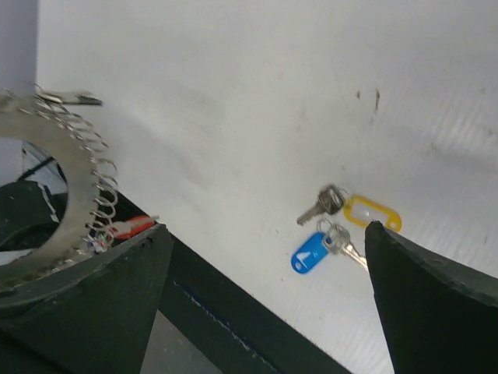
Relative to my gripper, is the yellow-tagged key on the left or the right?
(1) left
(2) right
2
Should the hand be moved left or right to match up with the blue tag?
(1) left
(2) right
2
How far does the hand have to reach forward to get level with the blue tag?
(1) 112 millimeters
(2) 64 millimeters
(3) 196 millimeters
2
